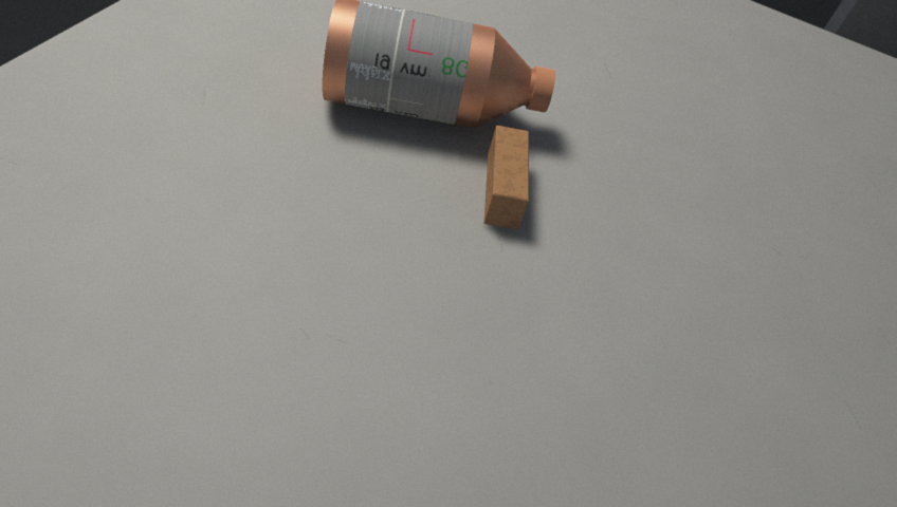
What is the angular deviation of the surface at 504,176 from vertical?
90°

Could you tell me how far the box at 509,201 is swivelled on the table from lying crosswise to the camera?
86°

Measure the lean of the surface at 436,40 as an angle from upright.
66°

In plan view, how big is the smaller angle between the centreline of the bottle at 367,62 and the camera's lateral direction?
4°

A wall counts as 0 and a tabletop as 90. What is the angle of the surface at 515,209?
0°

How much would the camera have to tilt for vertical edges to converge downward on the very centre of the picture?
41°

